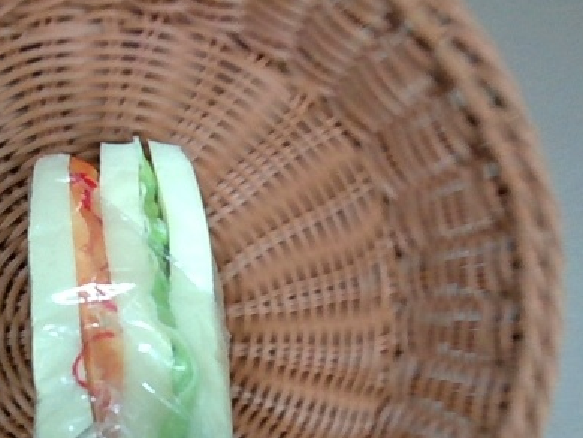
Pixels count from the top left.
The estimated distance from the spot at pixel (x=114, y=65) to the sandwich at (x=135, y=390) is 124mm.
In terms of distance to the camera, between the spot at pixel (x=534, y=78) and the sandwich at (x=135, y=390) the larger belongs to the spot at pixel (x=534, y=78).
As far as I can tell, the basket at (x=369, y=213) is 218mm from the camera.
